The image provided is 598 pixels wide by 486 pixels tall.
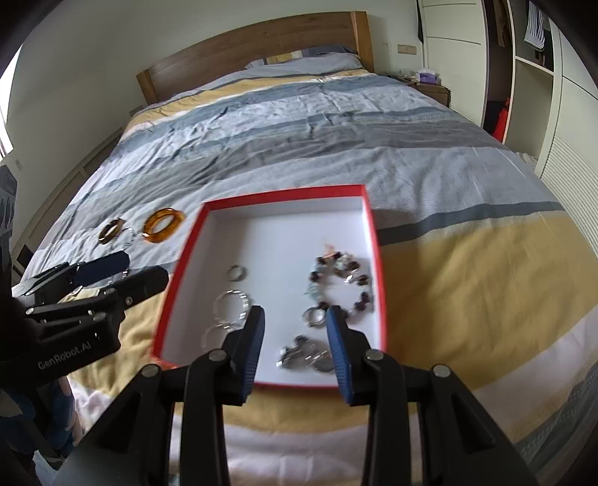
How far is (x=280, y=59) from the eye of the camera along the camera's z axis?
3.818ft

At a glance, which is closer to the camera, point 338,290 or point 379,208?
point 338,290

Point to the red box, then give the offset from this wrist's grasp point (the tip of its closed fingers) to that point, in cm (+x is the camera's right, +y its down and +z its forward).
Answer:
(372, 239), offset (7.0, -4.8, 7.8)

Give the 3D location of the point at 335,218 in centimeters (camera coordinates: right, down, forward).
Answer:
(4.6, -3.9, 26.7)

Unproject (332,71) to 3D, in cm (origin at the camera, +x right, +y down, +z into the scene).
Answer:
(21.4, -107.8, 104.7)

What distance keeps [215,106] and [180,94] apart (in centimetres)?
58.5

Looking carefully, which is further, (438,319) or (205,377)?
(438,319)

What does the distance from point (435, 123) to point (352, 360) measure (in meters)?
0.58

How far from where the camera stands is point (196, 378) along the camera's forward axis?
0.06 metres

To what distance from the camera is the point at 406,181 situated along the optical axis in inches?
11.27

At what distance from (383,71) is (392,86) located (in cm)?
99.1

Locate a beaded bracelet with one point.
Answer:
(338, 284)

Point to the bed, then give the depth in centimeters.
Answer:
(336,123), 46.8 centimeters

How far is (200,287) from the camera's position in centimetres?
24.7

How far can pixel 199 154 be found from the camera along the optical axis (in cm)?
51.1

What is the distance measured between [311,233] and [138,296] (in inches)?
7.63

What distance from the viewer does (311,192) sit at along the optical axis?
0.26m

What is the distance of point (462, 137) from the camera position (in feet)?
1.17

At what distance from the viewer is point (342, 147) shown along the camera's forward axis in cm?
37.3

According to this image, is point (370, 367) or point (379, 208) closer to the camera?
point (370, 367)
